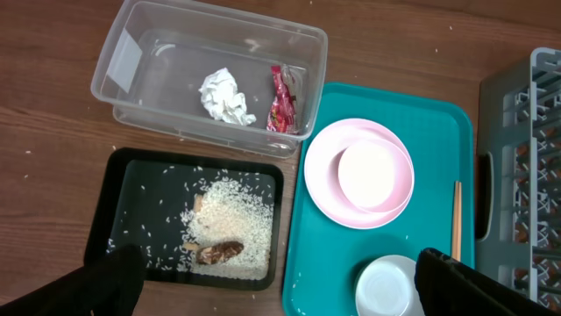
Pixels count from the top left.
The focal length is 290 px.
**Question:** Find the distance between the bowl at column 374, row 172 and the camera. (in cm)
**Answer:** 48 cm

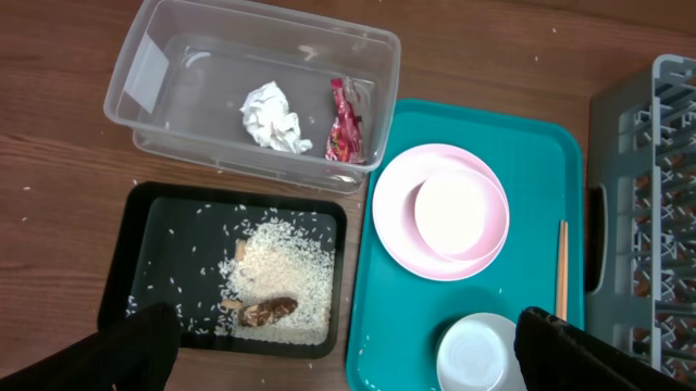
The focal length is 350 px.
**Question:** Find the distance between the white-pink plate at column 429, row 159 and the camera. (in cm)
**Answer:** 49 cm

